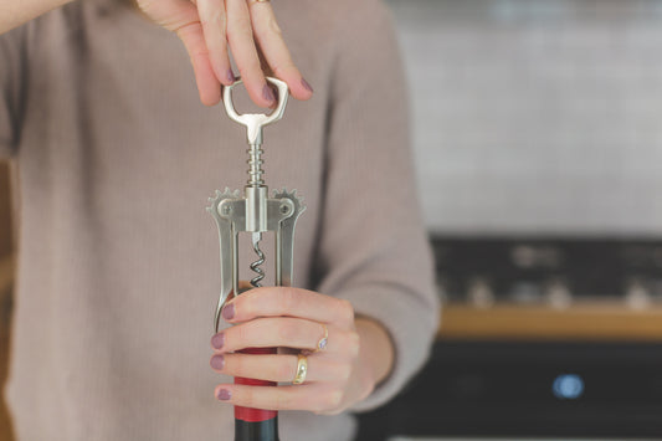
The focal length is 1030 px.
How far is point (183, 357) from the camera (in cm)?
86.8
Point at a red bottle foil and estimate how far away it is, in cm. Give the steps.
Location: (255, 383)
Opposite edges: (252, 421), (258, 348)
Size in pixels = √((258 − 252)² + (421 − 348)²) = 73 px
Physical size ≈ 4.8 cm
Depth = focal length × physical size / size in pixels = 1030 × 4.8 / 73 = 67.7 cm
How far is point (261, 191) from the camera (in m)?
0.648
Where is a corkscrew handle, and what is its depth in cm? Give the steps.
Location: (256, 117)
Opposite edges: (232, 119), (288, 95)
Size in pixels = √((288 − 232)² + (119 − 95)²) = 61 px
Physical size ≈ 3.9 cm
Depth = focal length × physical size / size in pixels = 1030 × 3.9 / 61 = 65.9 cm
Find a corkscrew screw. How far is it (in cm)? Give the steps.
Location: (255, 209)
Opposite edges: (217, 331), (267, 77)
Size in pixels = √((267 − 217)² + (331 − 77)²) = 259 px
Physical size ≈ 16.4 cm
Depth = focal length × physical size / size in pixels = 1030 × 16.4 / 259 = 65.2 cm
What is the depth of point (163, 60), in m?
0.846
